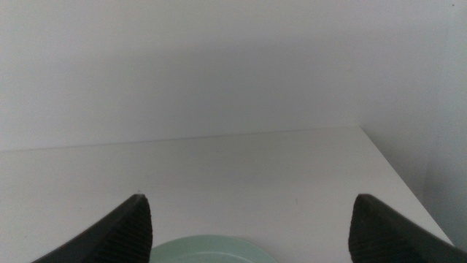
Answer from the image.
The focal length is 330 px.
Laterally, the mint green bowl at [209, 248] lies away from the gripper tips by 3.1 cm to the left.
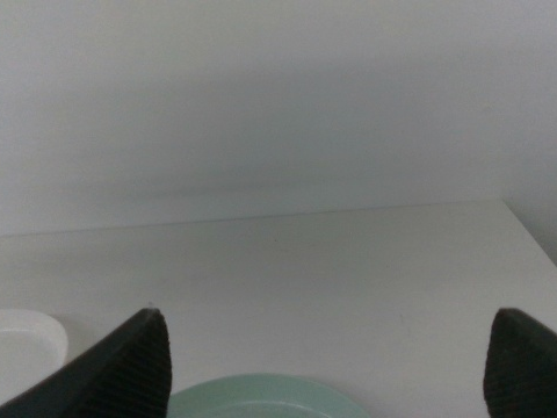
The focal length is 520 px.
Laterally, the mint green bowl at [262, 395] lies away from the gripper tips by 3.1 cm to the left.
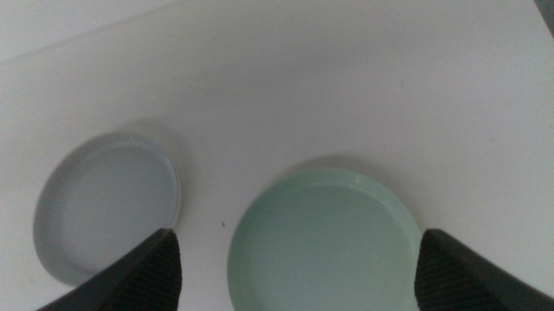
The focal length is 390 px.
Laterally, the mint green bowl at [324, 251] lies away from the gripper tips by 4.0 cm to the right.
